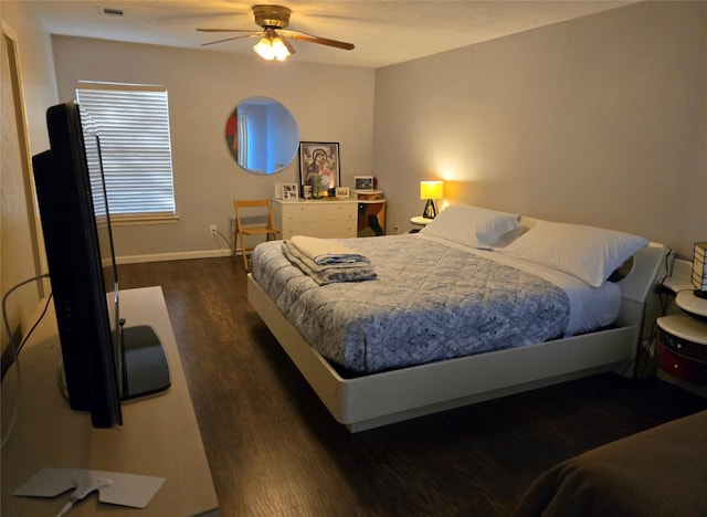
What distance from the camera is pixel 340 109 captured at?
584 centimetres

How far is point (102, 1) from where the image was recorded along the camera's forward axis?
10.7 feet

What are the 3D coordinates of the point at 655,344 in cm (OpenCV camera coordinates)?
(176, 50, 272)

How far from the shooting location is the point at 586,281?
9.00ft

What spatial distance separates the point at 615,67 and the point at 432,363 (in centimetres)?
239

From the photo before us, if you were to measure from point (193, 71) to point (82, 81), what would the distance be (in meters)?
1.09

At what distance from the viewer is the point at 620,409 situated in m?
2.51

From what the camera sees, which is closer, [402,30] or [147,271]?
[402,30]

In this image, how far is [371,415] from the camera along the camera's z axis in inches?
84.9

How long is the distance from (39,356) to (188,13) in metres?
3.00

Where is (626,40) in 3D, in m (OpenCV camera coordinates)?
(1.77, -1.41, 3.01)

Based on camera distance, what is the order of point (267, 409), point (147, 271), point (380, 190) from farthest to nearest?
point (380, 190)
point (147, 271)
point (267, 409)

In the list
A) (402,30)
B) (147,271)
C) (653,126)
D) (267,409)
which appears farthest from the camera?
(147,271)

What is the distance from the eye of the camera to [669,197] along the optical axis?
9.30 ft

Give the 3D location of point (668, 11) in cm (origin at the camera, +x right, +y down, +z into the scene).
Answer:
(187, -146, 276)

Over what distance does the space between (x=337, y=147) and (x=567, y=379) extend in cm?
408

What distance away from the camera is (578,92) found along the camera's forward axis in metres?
3.35

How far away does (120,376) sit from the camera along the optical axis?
1253 mm

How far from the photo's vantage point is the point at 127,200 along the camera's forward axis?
5047 mm

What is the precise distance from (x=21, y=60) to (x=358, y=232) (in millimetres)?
3821

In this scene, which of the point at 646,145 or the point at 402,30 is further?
the point at 402,30

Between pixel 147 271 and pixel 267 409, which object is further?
pixel 147 271

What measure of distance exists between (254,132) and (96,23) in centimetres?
189
